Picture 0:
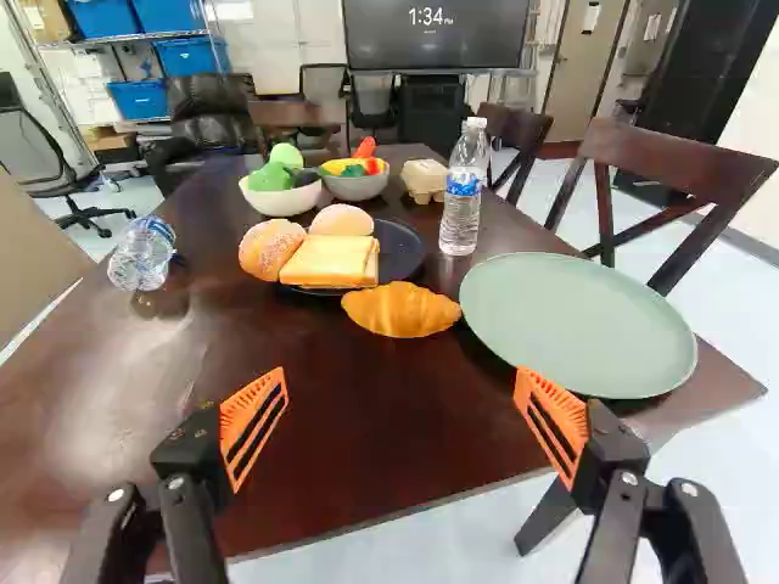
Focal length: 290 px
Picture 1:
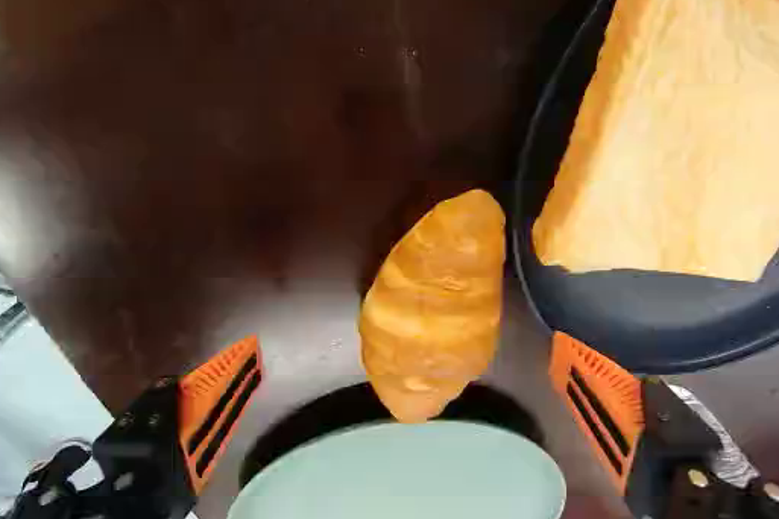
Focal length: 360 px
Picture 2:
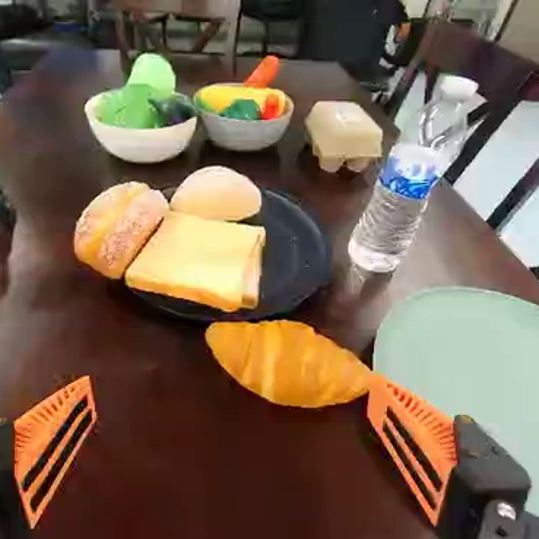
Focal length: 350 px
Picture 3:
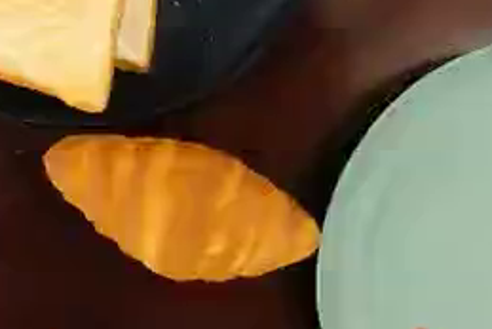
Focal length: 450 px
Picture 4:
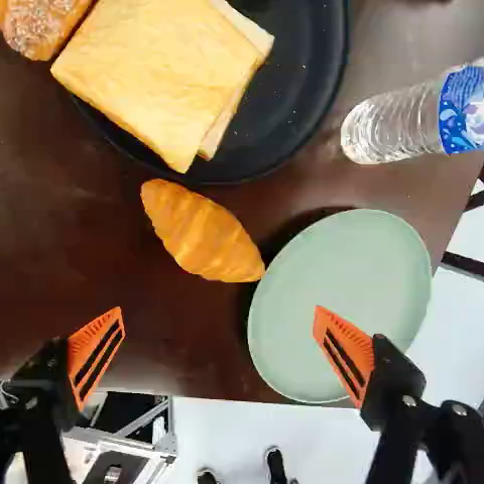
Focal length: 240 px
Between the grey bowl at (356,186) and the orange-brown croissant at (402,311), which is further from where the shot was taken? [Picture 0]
the grey bowl
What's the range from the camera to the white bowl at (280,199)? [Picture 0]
about 21.7 in
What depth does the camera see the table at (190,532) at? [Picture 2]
about 8.8 in
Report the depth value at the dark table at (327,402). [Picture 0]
about 10.7 in
